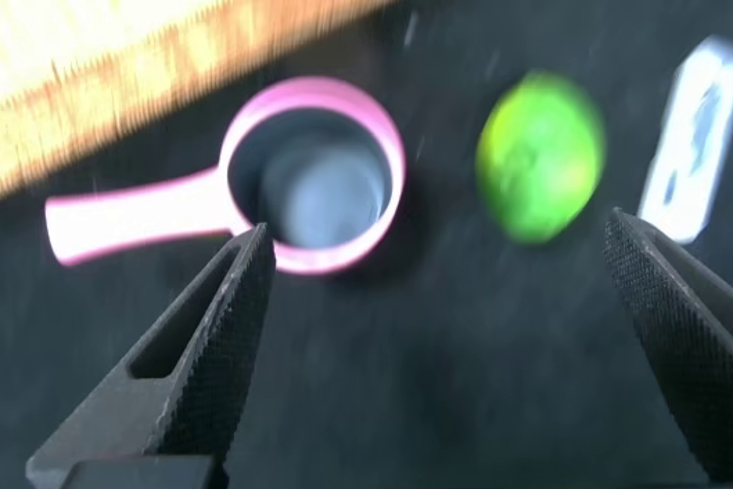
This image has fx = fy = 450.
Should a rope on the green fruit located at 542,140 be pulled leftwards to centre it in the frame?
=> yes
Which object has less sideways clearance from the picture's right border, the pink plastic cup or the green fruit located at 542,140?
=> the green fruit
